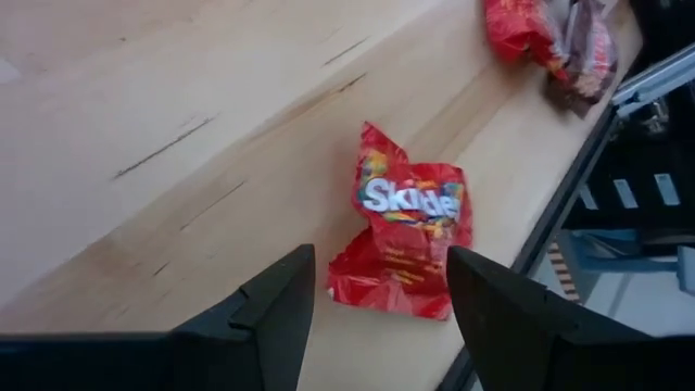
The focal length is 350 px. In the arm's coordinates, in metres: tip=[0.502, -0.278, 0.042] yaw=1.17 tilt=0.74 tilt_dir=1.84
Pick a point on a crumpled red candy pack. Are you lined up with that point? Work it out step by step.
Crumpled red candy pack: at (412, 232)
Where the gripper would land, going straight down: (346, 256)
Gap right in the image ≈ 0.028 m
Gap up in the image ≈ 0.008 m
Image right, in the arm's axes = (cos(yaw), sin(yaw)) = (cos(1.17), sin(1.17)) = (0.390, 0.921)
Image up, in the arm's axes = (-sin(yaw), cos(yaw)) = (-0.921, 0.390)
Move = gap right × image right + gap up × image up = 0.028 × (0.390, 0.921) + 0.008 × (-0.921, 0.390) = (0.004, 0.029) m
Goal = tip + move = (0.502, -0.278) + (0.004, 0.029) = (0.506, -0.249) m
Length of the move = √(0.004² + 0.029²) = 0.029 m
Lined up (within 0.02 m)? 0.029 ≥ 0.02, so no
